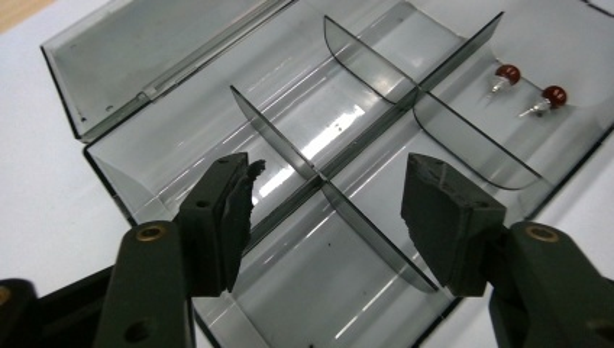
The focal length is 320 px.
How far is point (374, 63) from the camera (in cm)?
14.7
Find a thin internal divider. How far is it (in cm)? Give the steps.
Location: (410, 271)
Edge pixels: (323, 185), (429, 292)
Apparent size = √((429 − 323)² + (292 − 185)²) = 151 px
Physical size ≈ 5.8 cm
Distance = focal length × physical size / apparent size = 320 × 5.8 / 151 = 12.3 cm
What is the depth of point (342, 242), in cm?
13.7
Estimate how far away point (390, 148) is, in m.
0.152
